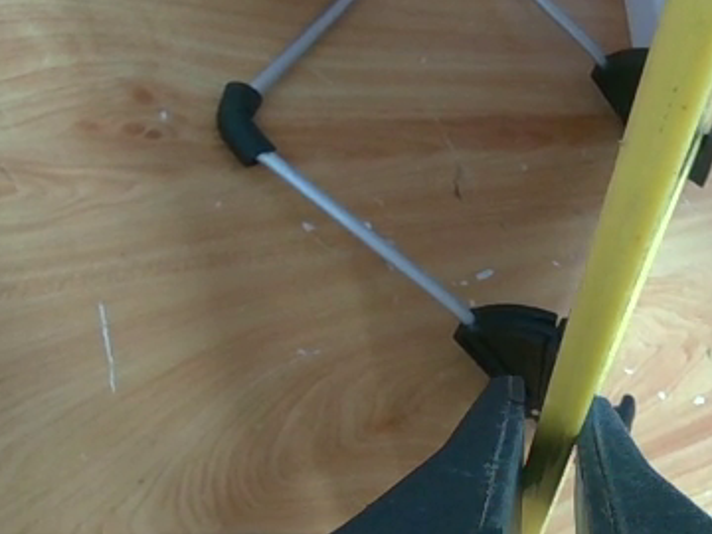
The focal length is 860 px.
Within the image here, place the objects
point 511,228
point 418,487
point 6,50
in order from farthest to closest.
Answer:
point 511,228 → point 6,50 → point 418,487

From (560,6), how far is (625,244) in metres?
0.317

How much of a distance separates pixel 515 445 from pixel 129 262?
153 millimetres

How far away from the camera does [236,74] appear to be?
0.279 meters

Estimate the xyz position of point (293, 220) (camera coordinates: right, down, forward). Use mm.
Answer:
(-17, -14, 273)

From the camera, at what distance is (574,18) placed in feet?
1.259

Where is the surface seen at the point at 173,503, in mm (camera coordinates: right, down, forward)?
(-45, 60, 229)

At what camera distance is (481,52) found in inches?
13.48

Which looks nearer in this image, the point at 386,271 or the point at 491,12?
the point at 386,271

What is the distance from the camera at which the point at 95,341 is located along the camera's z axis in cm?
23.2

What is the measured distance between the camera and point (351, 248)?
281mm

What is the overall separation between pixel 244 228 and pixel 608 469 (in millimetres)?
180

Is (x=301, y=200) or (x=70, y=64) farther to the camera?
(x=301, y=200)

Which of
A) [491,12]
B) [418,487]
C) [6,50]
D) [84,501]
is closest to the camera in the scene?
[418,487]

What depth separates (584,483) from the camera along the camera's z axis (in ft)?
0.329

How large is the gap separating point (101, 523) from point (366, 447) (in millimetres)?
76

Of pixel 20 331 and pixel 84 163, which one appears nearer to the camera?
pixel 20 331

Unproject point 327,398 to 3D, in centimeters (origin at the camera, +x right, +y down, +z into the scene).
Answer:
(-0.7, 3.9, 26.0)

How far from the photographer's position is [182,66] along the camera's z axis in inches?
10.62

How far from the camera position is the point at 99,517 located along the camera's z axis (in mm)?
219

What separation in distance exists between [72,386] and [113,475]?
0.078 feet

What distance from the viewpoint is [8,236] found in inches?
9.05

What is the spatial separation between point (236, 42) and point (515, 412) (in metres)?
0.191
